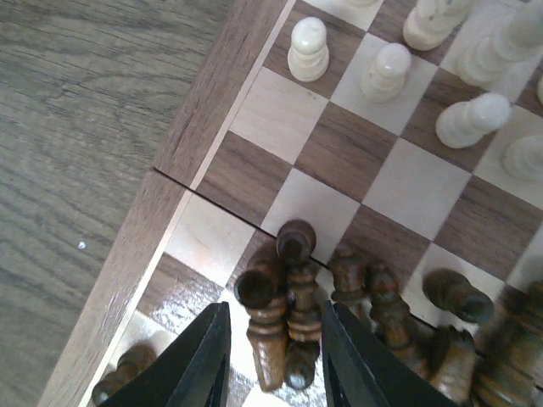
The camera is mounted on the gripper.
Which is at a greater distance from the camera, the spot at (34, 124) or the spot at (181, 339)? Return JSON.
=> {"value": "spot at (34, 124)"}
Which one's further back, the spot at (69, 40) or the spot at (265, 345)? Return JSON.
=> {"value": "spot at (69, 40)"}
Identify whichever of the spot at (147, 222) and the spot at (28, 332) lies farther from the camera. Return JSON.
=> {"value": "spot at (28, 332)"}
So is the spot at (187, 345) further from the camera than 4cm, would you say? Return JSON.
=> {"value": true}
how far is it the spot at (28, 332) to the spot at (69, 40)
Give it in cm. Return JSON.
=> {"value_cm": 16.2}
